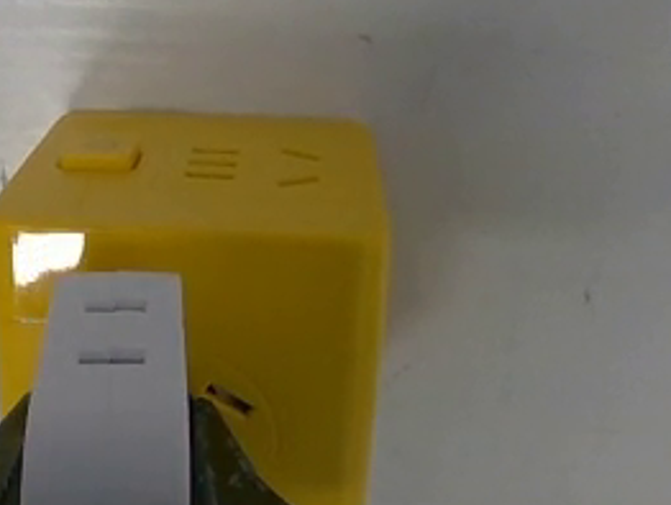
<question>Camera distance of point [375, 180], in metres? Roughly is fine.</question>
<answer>about 0.16 m</answer>
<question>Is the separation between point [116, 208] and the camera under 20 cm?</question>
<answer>yes</answer>
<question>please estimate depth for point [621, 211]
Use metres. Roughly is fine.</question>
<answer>about 0.20 m</answer>
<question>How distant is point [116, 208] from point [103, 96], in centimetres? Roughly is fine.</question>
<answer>about 5 cm</answer>
